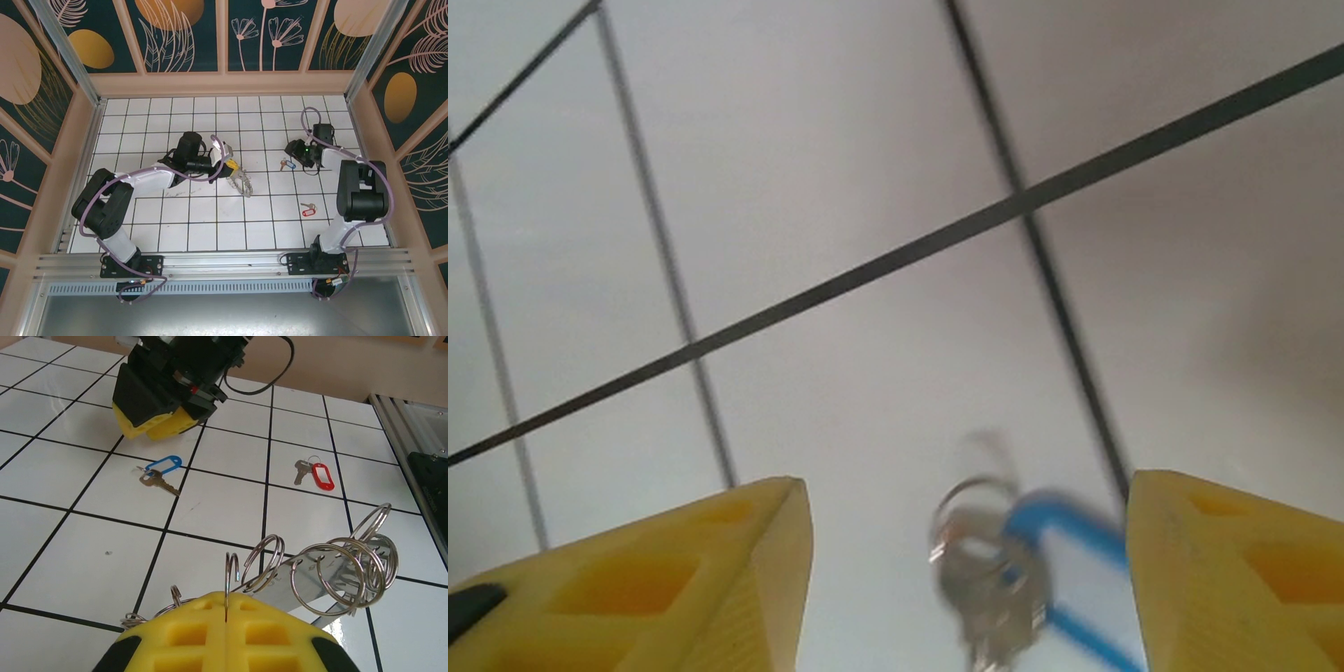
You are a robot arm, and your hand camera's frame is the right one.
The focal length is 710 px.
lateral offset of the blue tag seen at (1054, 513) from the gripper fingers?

Roughly 1.6 centimeters right for the blue tag seen at (1054, 513).

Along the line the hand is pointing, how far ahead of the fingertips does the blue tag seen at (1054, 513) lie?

2.5 centimeters from the fingertips.

